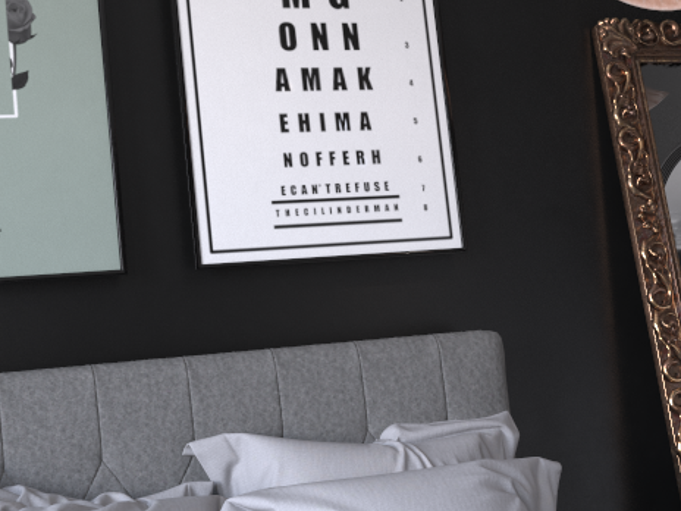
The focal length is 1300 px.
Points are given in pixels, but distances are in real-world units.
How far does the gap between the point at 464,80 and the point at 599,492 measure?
124cm

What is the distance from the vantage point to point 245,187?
340cm

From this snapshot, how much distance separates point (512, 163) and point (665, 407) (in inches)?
31.9

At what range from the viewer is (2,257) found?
3.13m

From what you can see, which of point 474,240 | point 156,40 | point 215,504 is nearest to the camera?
point 215,504

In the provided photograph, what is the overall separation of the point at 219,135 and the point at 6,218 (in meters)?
0.60

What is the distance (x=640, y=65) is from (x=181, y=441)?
6.05 feet

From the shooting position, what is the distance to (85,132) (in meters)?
3.25

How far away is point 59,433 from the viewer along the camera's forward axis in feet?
9.88

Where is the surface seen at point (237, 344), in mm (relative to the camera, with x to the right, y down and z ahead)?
(-271, 231, 3391)

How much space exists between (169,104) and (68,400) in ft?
2.77

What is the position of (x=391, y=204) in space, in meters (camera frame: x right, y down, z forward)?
(0.14, -0.14, 3.56)

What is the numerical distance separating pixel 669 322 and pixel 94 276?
165 cm

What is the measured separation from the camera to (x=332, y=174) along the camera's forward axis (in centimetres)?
351

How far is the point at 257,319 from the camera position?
3423 mm

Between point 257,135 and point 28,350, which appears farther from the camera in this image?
point 257,135

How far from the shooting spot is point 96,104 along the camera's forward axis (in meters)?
3.27

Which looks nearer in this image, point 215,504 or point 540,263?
point 215,504

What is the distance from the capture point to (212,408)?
10.4ft

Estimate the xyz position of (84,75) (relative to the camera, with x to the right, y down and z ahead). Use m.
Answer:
(-0.65, -0.46, 3.27)

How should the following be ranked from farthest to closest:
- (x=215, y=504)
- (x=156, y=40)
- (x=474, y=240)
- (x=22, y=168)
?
(x=474, y=240)
(x=156, y=40)
(x=22, y=168)
(x=215, y=504)

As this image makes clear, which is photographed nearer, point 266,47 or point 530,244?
point 266,47

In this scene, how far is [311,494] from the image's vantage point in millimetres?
2822
